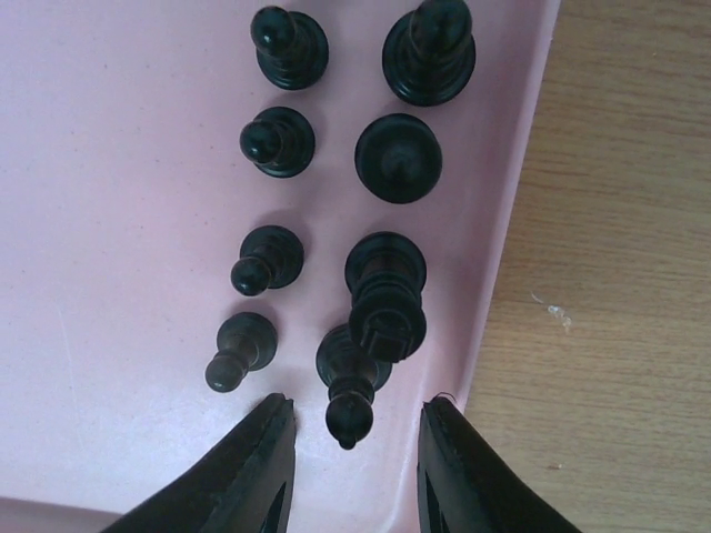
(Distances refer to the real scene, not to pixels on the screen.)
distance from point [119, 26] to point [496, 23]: 84 millimetres.
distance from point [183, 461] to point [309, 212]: 84 millimetres.
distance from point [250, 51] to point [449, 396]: 99 millimetres.
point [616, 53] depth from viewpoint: 95 millimetres.
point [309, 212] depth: 106 millimetres.
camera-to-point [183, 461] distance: 128 millimetres.
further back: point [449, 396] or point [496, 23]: Point [449, 396].
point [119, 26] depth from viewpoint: 97 millimetres.
